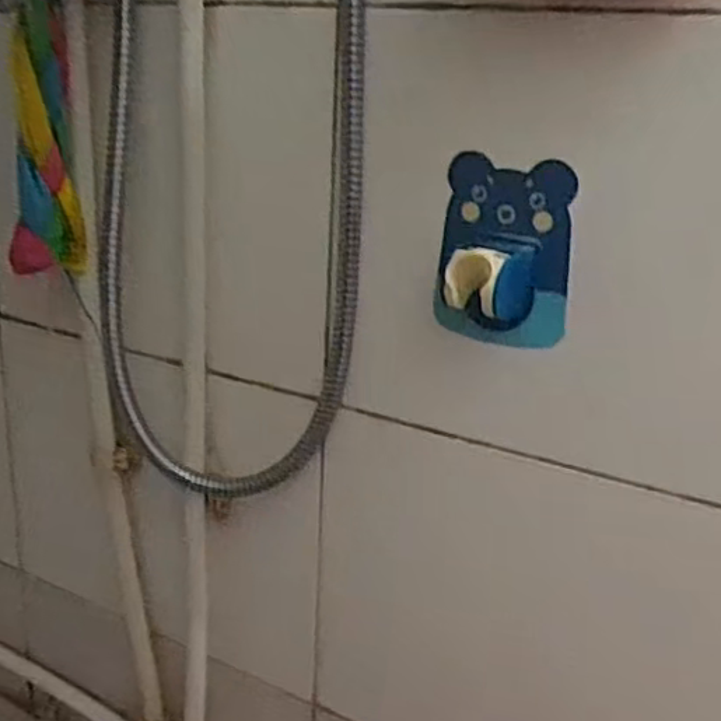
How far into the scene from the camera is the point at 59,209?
602mm

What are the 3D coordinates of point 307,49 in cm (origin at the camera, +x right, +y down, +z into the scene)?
(-3.6, -20.9, 57.9)

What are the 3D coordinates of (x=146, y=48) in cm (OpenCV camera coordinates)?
(-13.8, -20.1, 55.7)

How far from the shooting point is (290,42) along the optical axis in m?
0.573

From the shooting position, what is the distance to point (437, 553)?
2.050 ft

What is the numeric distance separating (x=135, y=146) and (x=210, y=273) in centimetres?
9.7

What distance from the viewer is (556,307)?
487mm

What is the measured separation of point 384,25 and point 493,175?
107 mm

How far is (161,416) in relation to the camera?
63.2 cm

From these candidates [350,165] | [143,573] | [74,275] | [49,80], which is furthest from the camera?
[143,573]

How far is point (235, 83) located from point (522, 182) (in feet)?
0.688

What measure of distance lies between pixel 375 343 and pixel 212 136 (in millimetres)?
173

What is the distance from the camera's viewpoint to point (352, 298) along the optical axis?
54.6cm

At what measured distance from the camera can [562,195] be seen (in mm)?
466

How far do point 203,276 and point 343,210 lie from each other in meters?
0.122

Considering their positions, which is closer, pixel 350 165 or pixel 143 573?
pixel 350 165

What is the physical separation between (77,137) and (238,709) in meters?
0.463

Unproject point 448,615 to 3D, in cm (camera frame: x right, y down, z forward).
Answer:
(6.6, 18.9, 64.6)

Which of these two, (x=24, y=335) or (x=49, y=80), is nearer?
(x=49, y=80)

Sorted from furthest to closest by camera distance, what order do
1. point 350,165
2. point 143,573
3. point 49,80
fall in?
point 143,573 > point 49,80 > point 350,165

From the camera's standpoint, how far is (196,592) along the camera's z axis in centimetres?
66.9

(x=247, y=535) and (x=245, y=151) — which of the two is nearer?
(x=245, y=151)

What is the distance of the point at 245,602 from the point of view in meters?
0.691
